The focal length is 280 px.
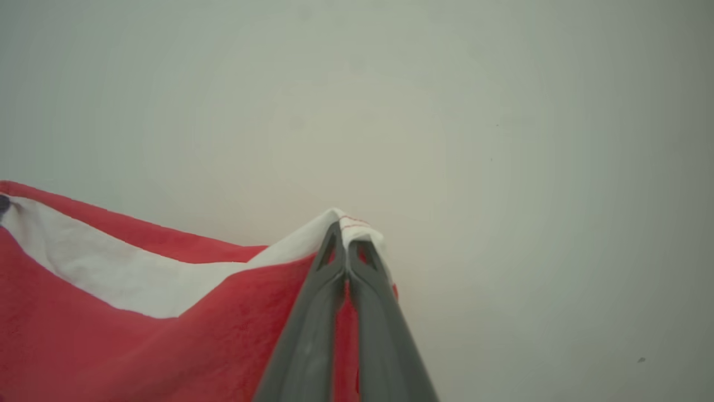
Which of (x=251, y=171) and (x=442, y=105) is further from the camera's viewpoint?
(x=251, y=171)

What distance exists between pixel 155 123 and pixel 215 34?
0.111m

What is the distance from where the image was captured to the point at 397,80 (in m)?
0.213

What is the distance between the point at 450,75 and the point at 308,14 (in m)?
0.128

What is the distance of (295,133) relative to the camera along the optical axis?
0.828 feet

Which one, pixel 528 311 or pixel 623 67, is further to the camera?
pixel 528 311

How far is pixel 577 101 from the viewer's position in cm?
18.7

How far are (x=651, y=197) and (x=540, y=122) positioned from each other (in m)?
0.113

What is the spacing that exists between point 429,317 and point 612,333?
6.25 inches

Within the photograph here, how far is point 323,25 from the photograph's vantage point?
220 mm

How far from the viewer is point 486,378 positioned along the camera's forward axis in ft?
0.855

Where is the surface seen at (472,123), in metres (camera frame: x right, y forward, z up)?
(0.090, 0.211, 0.077)

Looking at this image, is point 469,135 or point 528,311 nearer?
point 469,135

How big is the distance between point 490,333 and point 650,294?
0.135 m

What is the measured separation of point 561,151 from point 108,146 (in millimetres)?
448

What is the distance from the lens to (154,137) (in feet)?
0.925

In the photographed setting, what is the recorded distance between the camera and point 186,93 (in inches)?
10.39

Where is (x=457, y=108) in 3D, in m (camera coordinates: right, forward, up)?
(0.078, 0.210, 0.088)

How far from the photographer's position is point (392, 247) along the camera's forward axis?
10.21 inches

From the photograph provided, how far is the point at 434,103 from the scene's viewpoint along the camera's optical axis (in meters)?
0.215

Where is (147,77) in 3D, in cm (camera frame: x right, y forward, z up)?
(-21.1, 26.7, 14.5)
